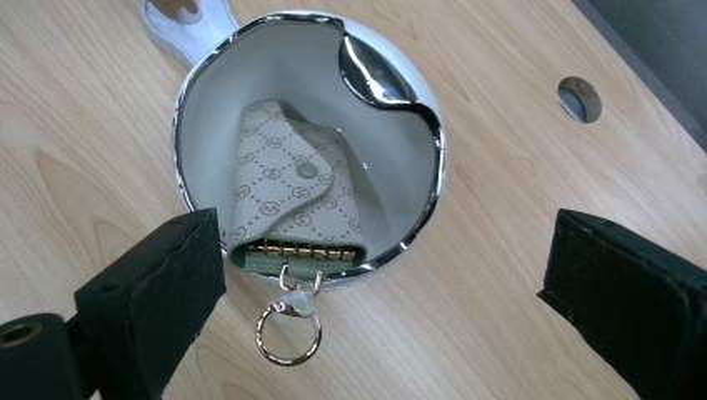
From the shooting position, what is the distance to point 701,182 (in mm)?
350

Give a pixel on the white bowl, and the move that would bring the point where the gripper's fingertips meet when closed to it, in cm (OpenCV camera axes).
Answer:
(207,107), offset (-8.5, -5.5, 7.6)

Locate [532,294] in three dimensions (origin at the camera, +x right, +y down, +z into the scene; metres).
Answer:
(0.138, 0.073, 0.277)

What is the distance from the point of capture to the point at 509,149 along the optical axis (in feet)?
1.00

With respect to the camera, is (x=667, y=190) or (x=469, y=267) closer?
(x=469, y=267)

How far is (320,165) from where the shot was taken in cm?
18.8

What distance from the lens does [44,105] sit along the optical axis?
9.03 inches

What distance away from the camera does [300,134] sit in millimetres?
214

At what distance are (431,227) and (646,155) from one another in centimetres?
24.0

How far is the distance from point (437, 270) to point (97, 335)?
233mm

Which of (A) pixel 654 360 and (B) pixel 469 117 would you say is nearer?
(A) pixel 654 360

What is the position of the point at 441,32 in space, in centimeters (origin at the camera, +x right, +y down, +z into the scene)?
(7.9, -14.9, 32.3)

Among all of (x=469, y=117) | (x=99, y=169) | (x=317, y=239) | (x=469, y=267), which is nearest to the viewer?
(x=317, y=239)

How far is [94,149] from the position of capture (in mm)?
230

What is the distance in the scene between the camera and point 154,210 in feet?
0.75

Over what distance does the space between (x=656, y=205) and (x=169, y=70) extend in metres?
0.42

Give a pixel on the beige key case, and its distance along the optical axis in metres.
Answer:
[292, 200], 0.164 metres

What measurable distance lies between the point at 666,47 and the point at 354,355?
5.384 ft

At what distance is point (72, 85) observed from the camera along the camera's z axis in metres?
0.24
